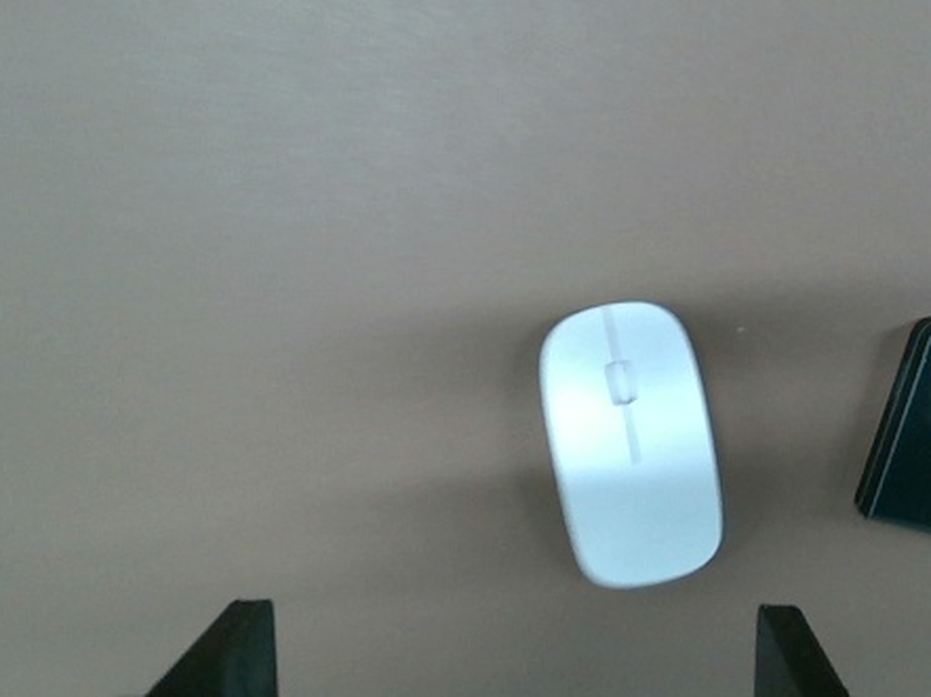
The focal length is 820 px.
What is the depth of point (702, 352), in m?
0.32
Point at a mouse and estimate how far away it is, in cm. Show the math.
Location: (620, 384)
Edges: (607, 304), (655, 582)
Size in pixels = √((655 − 607)² + (582 − 304)²) = 282 px
True size ≈ 11.2 cm
Depth = focal length × true size / size in pixels = 820 × 11.2 / 282 = 32.6 cm
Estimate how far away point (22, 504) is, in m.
0.32
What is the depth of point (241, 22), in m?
0.29
